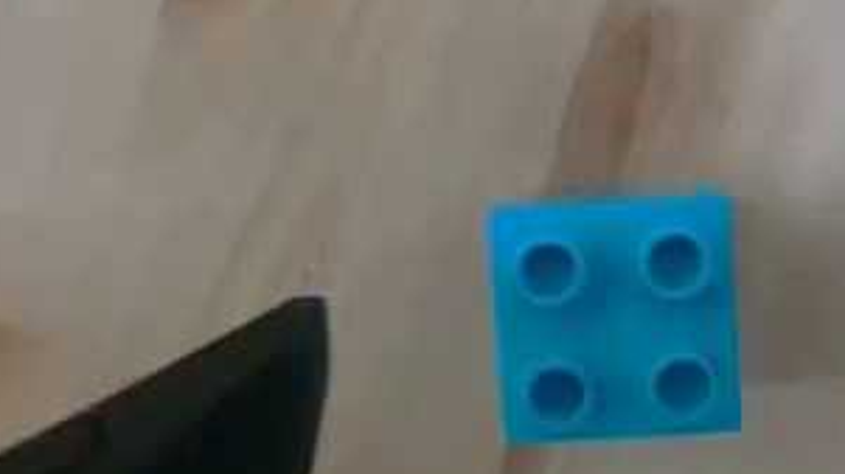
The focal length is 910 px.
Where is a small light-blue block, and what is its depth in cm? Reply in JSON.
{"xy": [613, 312], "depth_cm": 11.9}
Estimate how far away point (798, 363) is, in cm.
13.8
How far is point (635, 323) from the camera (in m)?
0.12
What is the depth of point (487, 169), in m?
0.14
